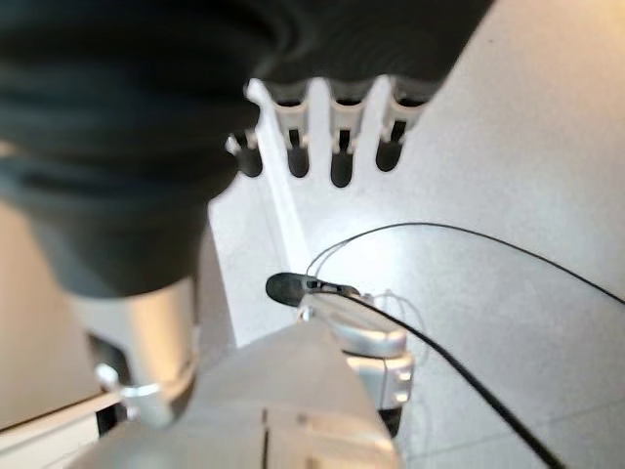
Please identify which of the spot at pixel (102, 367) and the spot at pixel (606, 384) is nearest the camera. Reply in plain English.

The spot at pixel (102, 367), I think.

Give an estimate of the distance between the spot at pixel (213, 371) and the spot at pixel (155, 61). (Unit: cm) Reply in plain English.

Approximately 11 centimetres.

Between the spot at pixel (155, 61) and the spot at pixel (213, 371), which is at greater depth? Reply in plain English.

The spot at pixel (213, 371) is deeper.

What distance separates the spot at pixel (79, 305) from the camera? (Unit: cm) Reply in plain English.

7 centimetres from the camera.

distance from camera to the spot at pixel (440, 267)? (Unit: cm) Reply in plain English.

Depth: 59 centimetres.

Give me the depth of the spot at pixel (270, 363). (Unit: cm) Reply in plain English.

14 centimetres from the camera.

